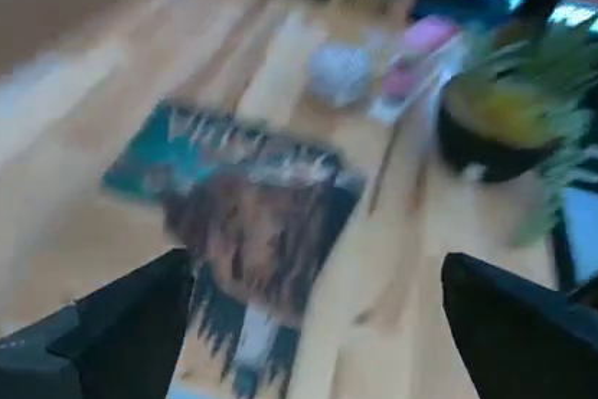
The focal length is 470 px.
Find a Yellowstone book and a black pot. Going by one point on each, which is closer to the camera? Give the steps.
Yellowstone book: pixel (255, 190), depth ≈ 33.7 cm
Black pot: pixel (470, 151), depth ≈ 38.5 cm
Compare the depths: 33.7 < 38.5
Closer to the camera: Yellowstone book
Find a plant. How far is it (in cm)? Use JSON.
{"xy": [530, 78], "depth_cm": 36.8}
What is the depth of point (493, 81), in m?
0.374
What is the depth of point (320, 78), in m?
0.454
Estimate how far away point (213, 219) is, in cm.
31.1
